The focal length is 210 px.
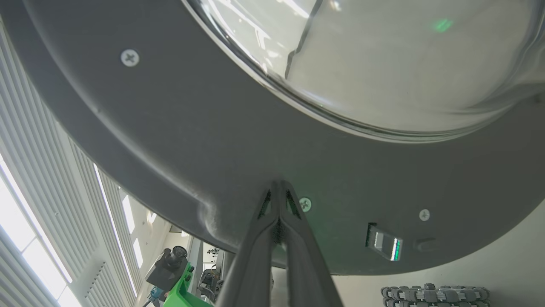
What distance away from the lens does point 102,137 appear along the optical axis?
9.7cm

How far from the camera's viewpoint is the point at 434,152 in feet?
0.463

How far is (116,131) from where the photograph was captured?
100 millimetres

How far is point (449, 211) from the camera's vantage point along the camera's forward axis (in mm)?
142
